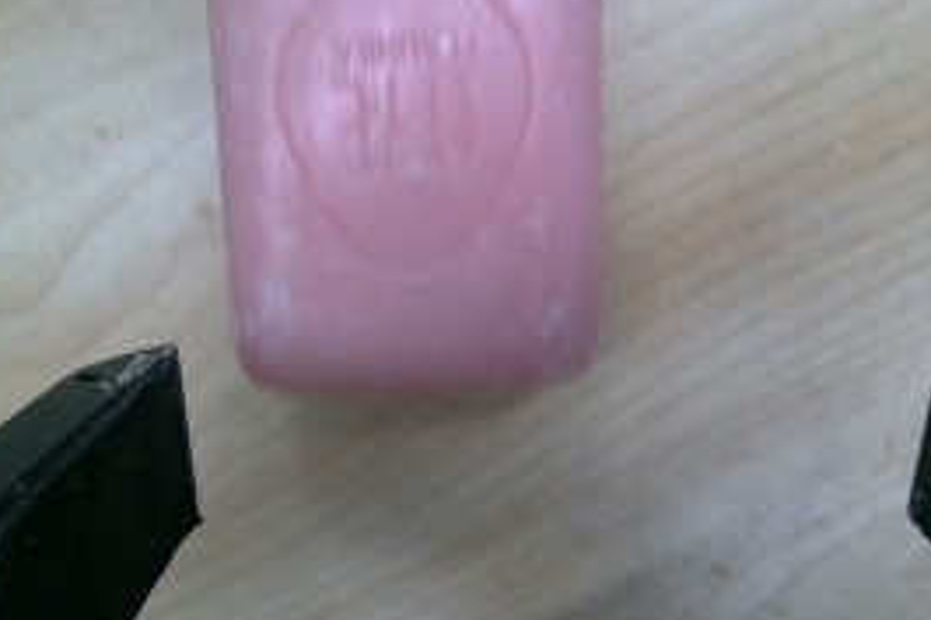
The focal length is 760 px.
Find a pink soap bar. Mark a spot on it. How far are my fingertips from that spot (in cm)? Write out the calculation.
Where the fingertips would meet: at (537, 415), depth ≈ 11.4 cm
Pink soap bar: at (407, 54), depth ≈ 9.6 cm
Forward = object depth - fingertip depth = 9.6 - 11.4 = -1.8 cm
Right of the fingertips ≈ -1.8 cm
Down from the fingertips ≈ -4.7 cm
Distance = sqrt(forward^2 + right^2 + down^2) = sqrt((-1.8)^2 + (-1.8)^2 + (-4.7)^2) = 5.3 cm
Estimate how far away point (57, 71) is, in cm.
12.7
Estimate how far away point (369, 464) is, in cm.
14.0
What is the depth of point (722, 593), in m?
0.14
